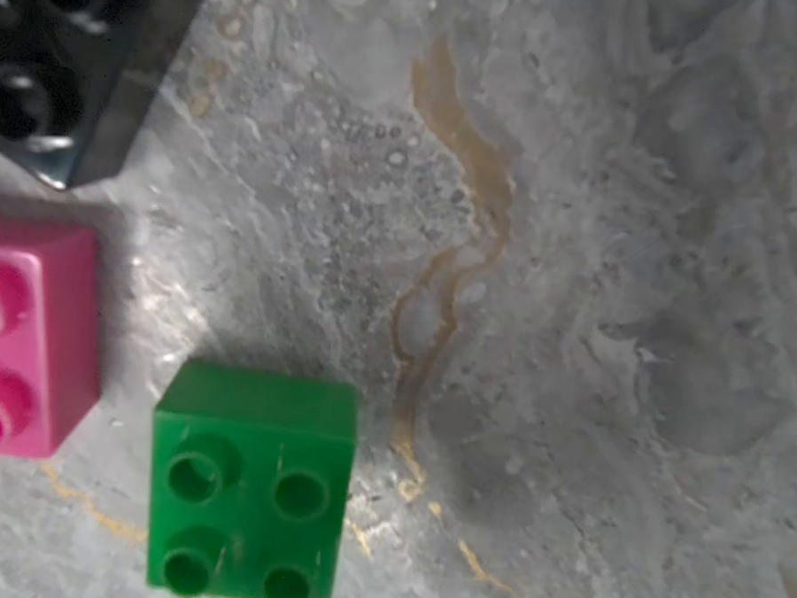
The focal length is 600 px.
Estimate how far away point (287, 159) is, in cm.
9.8
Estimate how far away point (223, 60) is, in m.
0.09
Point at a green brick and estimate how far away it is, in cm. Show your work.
Location: (251, 433)
Opposite edges: (153, 473), (345, 502)
Size in pixels = √((345 − 153)² + (502 − 473)²) = 194 px
Physical size ≈ 3.0 cm
Distance = focal length × physical size / size in pixels = 600 × 3.0 / 194 = 9.3 cm
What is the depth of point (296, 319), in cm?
10.6
